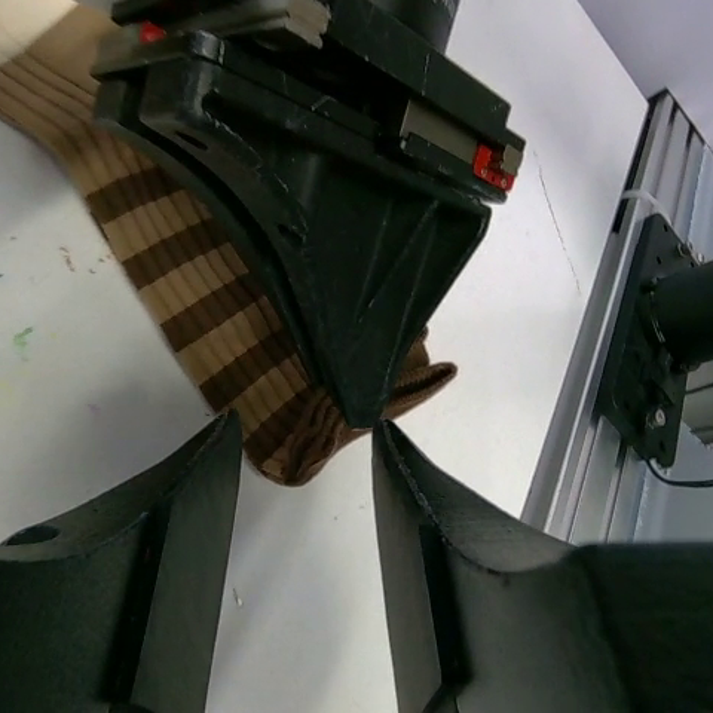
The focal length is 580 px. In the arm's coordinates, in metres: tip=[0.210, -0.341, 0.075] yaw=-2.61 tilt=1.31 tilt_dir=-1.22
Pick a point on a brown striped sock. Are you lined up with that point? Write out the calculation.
Brown striped sock: at (18, 55)
Spot straight below the gripper: (205, 468)
Error right in the picture ≈ -0.085 m
Error up in the picture ≈ 0.130 m
Picture right, in the arm's axes = (cos(yaw), sin(yaw)) = (cos(-2.61), sin(-2.61)) = (-0.862, -0.507)
Picture up, in the arm's axes = (-sin(yaw), cos(yaw)) = (0.507, -0.862)
Move = error right × picture right + error up × picture up = -0.085 × (-0.862, -0.507) + 0.130 × (0.507, -0.862) = (0.139, -0.069) m
New position = tip + move = (0.210, -0.341) + (0.139, -0.069) = (0.349, -0.410) m
Distance to move = √(0.139² + (-0.069)²) = 0.155 m
Lined up (within 0.02 m)? 0.155 ≥ 0.02, so no
